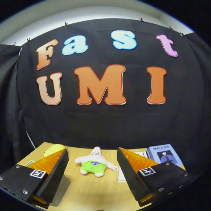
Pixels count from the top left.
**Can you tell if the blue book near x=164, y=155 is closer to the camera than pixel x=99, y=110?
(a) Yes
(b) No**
a

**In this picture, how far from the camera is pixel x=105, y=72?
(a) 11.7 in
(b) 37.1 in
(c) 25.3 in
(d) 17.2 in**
c

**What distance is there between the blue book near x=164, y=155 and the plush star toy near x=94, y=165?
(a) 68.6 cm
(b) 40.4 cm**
b

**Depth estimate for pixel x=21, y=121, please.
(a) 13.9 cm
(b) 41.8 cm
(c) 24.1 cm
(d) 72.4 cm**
d

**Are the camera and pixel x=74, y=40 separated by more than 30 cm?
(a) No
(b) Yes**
b

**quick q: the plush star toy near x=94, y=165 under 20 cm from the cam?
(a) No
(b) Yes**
a

